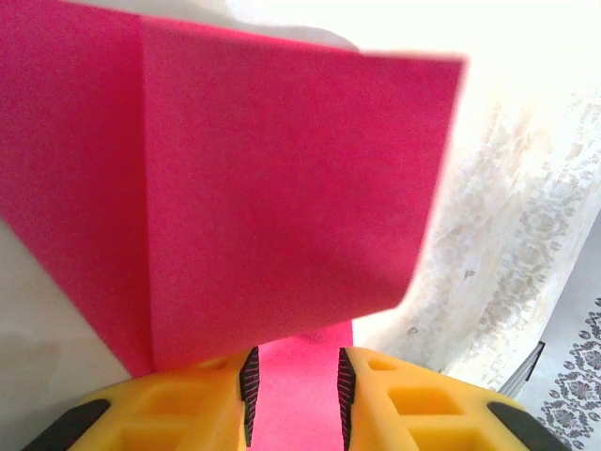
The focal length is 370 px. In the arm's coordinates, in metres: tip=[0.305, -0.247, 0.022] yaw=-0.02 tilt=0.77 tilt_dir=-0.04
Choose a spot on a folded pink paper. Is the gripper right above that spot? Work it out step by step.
Folded pink paper: at (283, 188)
Going straight down, the gripper lands at: (281, 350)
Offset right in the image ≈ 0.001 m
Offset up in the image ≈ 0.046 m
Image right, in the arm's axes = (cos(yaw), sin(yaw)) = (cos(-0.02), sin(-0.02)) = (1.000, -0.020)
Image up, in the arm's axes = (-sin(yaw), cos(yaw)) = (0.020, 1.000)
Move = offset right * image right + offset up * image up = 0.001 * (1.000, -0.020) + 0.046 * (0.020, 1.000) = (0.002, 0.046) m
Target = tip + move = (0.305, -0.247) + (0.002, 0.046) = (0.307, -0.201) m
Length of the move = sqrt(0.002^2 + 0.046^2) = 0.046 m
Lined up (within 0.02 m)? 0.046 >= 0.02, so no
